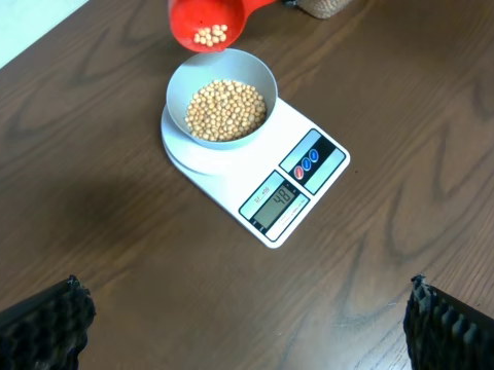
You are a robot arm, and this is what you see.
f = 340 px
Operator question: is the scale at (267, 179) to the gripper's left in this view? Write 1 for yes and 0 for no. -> 0
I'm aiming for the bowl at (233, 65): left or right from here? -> left
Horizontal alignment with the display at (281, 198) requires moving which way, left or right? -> right
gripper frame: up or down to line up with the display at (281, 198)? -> down
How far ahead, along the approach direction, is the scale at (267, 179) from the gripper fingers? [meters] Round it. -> 0.29 meters
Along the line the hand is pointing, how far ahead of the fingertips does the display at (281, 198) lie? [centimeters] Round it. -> 27 centimeters
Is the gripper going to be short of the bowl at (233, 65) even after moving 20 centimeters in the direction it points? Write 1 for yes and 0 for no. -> 1
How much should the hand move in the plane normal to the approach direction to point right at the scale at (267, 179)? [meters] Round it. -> right 0.02 meters; down 0.10 meters
